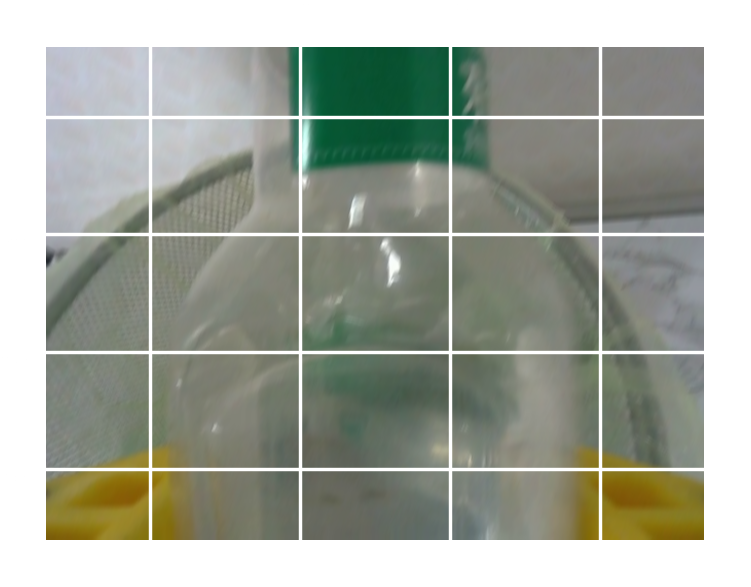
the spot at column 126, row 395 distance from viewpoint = 23.0 cm.
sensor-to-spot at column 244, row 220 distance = 22.3 cm.
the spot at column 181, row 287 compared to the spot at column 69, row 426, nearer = The spot at column 69, row 426.
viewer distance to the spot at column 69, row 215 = 58.9 cm.
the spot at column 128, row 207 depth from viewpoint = 21.1 cm.
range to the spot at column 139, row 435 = 23.9 cm.
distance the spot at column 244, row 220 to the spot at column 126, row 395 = 12.2 cm.
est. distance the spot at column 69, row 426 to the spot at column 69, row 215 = 52.2 cm.
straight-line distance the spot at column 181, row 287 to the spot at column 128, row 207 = 5.2 cm.
